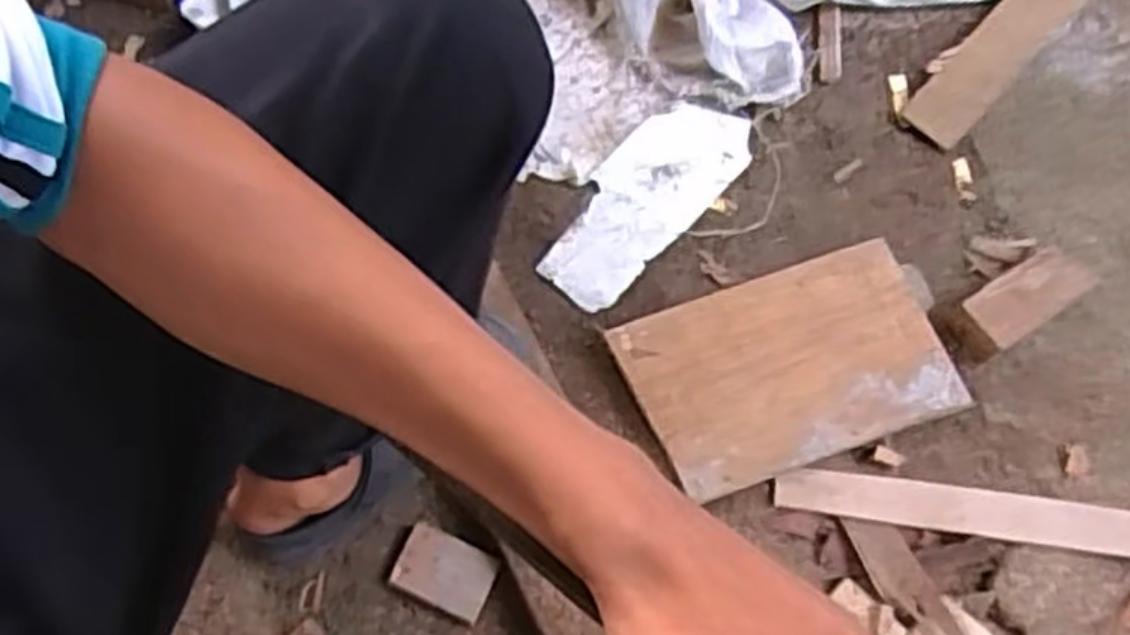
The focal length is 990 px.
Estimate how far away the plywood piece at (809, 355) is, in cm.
86.6
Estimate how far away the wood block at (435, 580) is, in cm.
81.4
